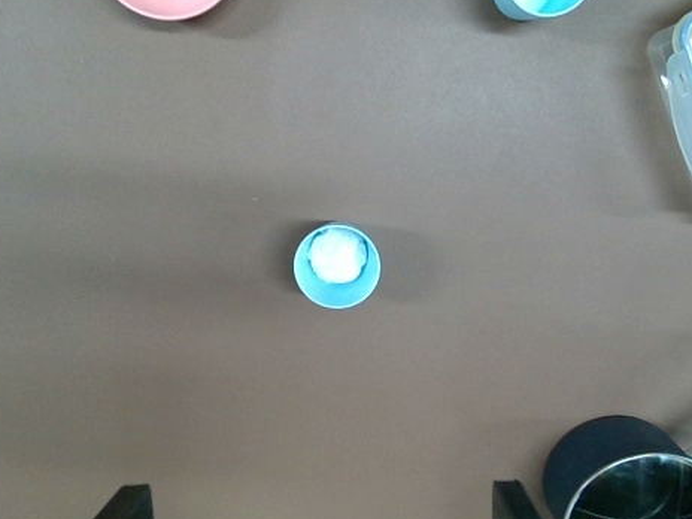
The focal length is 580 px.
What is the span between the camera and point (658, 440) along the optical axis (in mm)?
585

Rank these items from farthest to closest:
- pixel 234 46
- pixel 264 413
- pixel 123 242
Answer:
pixel 264 413 > pixel 123 242 > pixel 234 46

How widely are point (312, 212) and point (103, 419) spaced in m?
0.332

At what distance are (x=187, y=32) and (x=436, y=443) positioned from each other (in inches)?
19.56

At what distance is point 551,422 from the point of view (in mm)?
632

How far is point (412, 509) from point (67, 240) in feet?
1.578

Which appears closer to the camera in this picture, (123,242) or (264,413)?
(123,242)

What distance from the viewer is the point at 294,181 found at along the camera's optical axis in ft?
1.893

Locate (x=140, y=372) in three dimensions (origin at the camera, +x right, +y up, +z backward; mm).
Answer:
(-222, -123, -627)

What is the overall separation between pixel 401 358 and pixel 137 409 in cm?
29.7

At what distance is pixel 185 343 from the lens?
0.618 m

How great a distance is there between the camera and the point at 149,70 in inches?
21.85

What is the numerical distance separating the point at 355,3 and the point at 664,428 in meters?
0.560

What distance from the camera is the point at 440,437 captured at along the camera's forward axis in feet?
2.098

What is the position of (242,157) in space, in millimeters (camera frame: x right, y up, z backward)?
(-101, 100, -573)

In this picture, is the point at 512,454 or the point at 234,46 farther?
the point at 512,454

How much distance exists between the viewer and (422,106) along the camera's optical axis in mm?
557

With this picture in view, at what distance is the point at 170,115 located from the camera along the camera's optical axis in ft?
1.851

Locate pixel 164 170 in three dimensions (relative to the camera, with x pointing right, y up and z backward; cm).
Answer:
(-17.8, 8.7, -57.6)

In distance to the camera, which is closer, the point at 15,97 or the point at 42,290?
the point at 15,97

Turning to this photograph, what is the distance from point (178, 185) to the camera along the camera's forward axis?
22.83 inches

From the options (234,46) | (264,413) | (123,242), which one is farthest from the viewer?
(264,413)

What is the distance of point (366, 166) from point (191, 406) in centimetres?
32.4
